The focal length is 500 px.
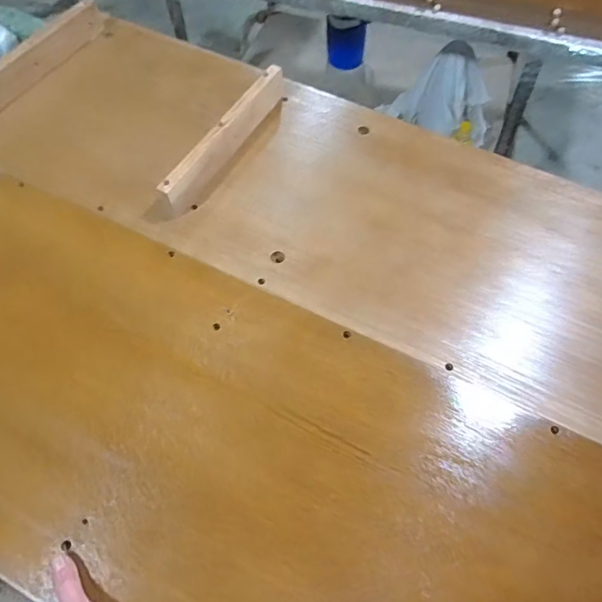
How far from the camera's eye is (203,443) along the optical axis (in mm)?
579

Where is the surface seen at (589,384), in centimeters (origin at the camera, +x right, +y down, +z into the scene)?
(35.5, 10.3, 59.0)

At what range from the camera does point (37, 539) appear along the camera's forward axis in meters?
0.539

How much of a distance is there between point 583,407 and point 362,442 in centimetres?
27.0

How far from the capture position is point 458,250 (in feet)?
2.303

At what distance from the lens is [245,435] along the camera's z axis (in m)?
0.579

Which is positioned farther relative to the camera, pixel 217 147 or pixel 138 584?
pixel 217 147

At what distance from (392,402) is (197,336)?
255 mm

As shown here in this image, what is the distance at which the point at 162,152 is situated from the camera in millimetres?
806

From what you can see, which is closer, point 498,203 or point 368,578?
point 368,578

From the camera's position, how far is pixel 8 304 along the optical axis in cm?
65.3

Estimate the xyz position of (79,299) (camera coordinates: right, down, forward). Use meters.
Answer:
(-0.280, -0.004, 0.657)

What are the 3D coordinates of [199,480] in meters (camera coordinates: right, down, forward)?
(-0.108, 0.194, 0.561)

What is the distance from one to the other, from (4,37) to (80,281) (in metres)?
0.667

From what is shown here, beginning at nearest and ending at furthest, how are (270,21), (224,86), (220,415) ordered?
(220,415)
(224,86)
(270,21)

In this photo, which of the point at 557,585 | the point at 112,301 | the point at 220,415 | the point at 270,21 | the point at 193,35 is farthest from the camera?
the point at 193,35

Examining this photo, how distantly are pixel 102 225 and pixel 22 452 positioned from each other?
309 mm

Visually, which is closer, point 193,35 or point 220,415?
point 220,415

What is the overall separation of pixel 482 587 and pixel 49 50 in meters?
1.025

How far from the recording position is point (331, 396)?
59.3 centimetres

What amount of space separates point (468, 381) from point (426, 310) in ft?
0.357

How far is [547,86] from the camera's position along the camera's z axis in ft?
6.028

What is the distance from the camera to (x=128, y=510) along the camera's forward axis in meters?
0.550
